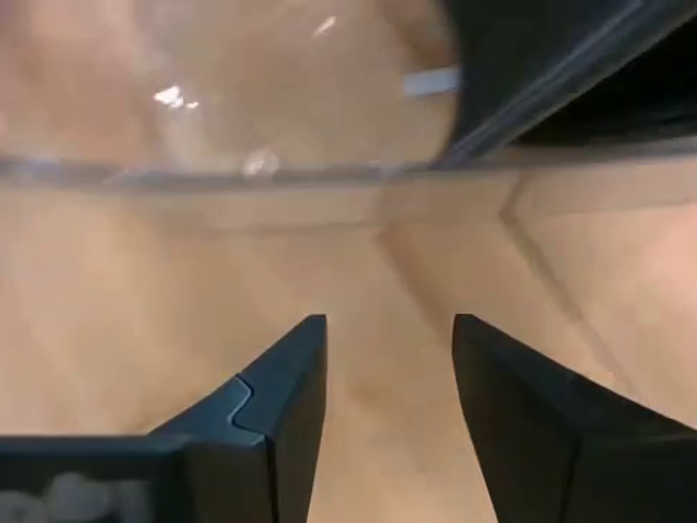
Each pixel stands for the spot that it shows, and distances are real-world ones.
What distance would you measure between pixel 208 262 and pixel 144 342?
40 mm

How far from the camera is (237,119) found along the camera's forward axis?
19.6 cm

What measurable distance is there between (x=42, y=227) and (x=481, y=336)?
18.7 cm

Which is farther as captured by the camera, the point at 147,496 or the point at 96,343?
the point at 96,343

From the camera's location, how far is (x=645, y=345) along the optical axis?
0.170m

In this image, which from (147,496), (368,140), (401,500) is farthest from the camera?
(368,140)

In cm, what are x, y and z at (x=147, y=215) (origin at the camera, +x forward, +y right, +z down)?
(19.3, -8.2, -1.9)

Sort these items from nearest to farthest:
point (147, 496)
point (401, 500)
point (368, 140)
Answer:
point (147, 496) < point (401, 500) < point (368, 140)

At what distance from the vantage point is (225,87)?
198 millimetres

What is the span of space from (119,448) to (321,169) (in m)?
0.164

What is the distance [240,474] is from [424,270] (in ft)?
0.470

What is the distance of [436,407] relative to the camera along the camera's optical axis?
0.173m

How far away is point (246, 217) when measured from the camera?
189mm

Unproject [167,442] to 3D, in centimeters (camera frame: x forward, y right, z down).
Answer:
(3.4, -1.3, 1.3)

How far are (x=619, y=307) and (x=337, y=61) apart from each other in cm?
14.7

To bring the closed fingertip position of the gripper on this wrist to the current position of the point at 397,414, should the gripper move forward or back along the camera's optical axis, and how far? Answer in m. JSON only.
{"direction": "forward", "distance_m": 0.064}

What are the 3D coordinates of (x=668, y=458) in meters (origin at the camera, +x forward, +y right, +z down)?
(0.046, 0.032, 0.020)

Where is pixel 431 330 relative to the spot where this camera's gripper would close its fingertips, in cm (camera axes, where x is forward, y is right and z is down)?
(6.8, 1.9, 0.7)

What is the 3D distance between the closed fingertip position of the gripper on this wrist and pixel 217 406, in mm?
54

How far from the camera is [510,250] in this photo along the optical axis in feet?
0.587

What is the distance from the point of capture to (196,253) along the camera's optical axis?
0.189 meters

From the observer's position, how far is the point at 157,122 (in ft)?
0.651

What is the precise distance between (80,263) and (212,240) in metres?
0.056

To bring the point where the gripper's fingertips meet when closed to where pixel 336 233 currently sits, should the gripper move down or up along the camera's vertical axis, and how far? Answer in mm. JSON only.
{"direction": "up", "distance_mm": 30}

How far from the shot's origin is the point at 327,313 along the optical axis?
18.1 centimetres

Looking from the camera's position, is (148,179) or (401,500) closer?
(401,500)

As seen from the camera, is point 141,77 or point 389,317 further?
point 141,77
